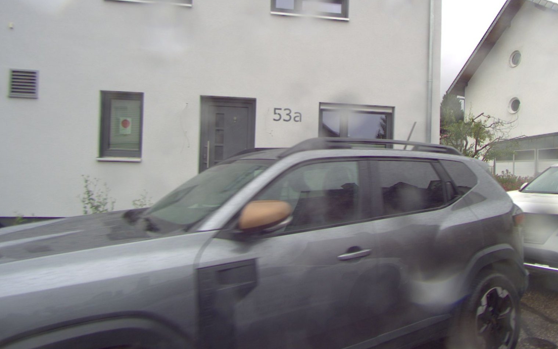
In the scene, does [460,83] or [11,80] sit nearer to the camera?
[11,80]

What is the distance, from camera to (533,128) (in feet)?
67.6

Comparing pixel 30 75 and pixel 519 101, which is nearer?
pixel 30 75

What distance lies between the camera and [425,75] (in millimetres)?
7246

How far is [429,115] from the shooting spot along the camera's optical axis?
7.32m

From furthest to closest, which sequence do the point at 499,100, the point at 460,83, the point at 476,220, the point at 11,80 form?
1. the point at 460,83
2. the point at 499,100
3. the point at 11,80
4. the point at 476,220

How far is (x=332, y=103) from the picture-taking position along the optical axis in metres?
7.25

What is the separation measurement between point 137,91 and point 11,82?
7.01 ft

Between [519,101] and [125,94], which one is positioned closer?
[125,94]

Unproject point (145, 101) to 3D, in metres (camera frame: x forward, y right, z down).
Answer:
(6.95, -2.48, -1.32)

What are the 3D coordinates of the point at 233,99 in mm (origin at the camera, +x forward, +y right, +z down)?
(7214, -886, -1436)

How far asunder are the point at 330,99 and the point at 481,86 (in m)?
22.9

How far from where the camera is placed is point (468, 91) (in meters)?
26.3

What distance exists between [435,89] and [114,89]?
20.8 feet

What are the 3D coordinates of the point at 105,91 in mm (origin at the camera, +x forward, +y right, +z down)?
(7030, -3229, -1503)

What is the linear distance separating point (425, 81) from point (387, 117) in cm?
108

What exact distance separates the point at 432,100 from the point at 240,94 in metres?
3.96

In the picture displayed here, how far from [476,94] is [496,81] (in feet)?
6.40

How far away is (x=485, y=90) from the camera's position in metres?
24.6

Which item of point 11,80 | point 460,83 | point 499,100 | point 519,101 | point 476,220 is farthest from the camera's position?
point 460,83

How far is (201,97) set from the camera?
7.15 metres

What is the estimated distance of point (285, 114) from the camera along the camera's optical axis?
282 inches

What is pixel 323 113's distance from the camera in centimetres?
721
